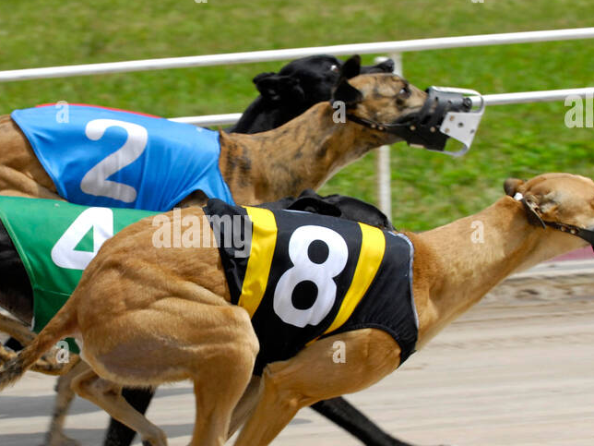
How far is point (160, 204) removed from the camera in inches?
233

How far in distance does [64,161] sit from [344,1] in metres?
7.46

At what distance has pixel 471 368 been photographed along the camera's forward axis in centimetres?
664

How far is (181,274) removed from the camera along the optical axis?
14.5 ft

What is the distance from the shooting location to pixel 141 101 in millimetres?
10302

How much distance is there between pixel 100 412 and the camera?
645 centimetres

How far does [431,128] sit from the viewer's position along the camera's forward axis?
6126 mm

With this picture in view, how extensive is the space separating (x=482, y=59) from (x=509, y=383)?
4.74 m

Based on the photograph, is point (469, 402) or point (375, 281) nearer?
point (375, 281)

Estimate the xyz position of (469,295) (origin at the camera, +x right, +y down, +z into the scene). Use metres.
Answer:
(0.55, 0.24, 4.87)

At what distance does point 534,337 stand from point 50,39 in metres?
6.29

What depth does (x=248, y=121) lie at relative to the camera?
6762mm

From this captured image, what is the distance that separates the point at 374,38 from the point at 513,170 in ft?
10.4

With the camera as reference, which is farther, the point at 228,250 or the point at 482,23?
the point at 482,23

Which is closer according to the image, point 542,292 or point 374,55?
point 542,292

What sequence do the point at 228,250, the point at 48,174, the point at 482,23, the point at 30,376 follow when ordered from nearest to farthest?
the point at 228,250 < the point at 48,174 < the point at 30,376 < the point at 482,23

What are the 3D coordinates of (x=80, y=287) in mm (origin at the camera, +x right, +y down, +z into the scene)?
(-658, 196, 4538)

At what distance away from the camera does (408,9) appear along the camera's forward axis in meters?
12.8

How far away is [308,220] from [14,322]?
1.77 m

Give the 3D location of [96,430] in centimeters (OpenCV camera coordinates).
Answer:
(-83, 86, 615)

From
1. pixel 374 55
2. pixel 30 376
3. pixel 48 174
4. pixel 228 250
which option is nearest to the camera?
pixel 228 250

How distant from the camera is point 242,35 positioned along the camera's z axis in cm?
1210

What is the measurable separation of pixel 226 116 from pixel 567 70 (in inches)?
145
